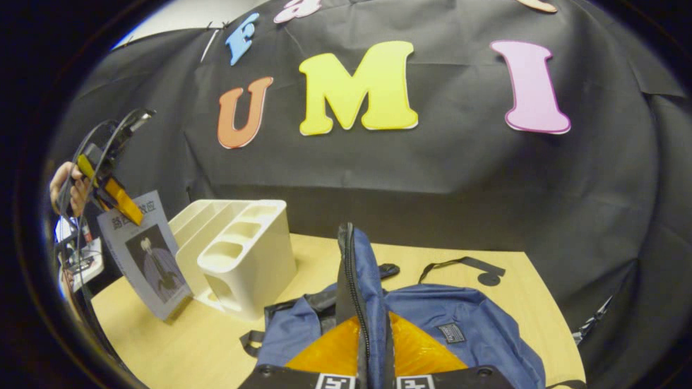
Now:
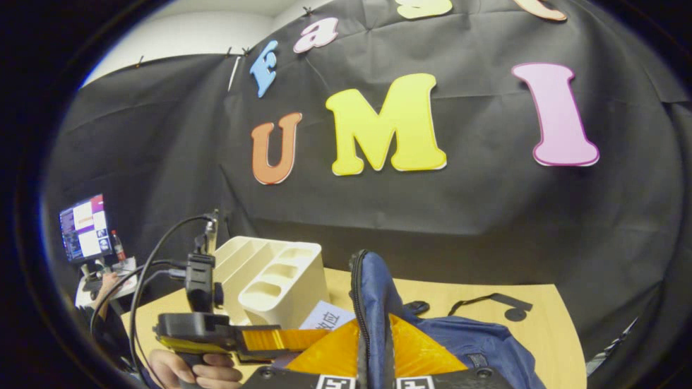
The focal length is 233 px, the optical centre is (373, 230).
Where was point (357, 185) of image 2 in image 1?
[325, 144]
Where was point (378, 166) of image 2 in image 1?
[347, 125]
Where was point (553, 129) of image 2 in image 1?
[527, 98]
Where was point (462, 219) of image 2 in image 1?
[431, 179]
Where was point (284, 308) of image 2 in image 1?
[245, 268]
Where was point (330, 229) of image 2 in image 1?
[295, 188]
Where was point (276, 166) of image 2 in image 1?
[241, 130]
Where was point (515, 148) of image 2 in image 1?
[487, 112]
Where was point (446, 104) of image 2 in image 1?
[422, 69]
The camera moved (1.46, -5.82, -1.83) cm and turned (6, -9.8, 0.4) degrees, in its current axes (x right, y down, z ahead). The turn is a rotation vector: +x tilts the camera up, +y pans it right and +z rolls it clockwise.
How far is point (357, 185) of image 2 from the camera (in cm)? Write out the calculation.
Match in image 1: (325, 144)
Lens distortion: too large to triangulate
Estimated depth ≈ 66.0 cm
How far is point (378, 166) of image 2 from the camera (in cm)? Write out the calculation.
Match in image 1: (347, 125)
Lens distortion: too large to triangulate
Estimated depth ≈ 61.6 cm
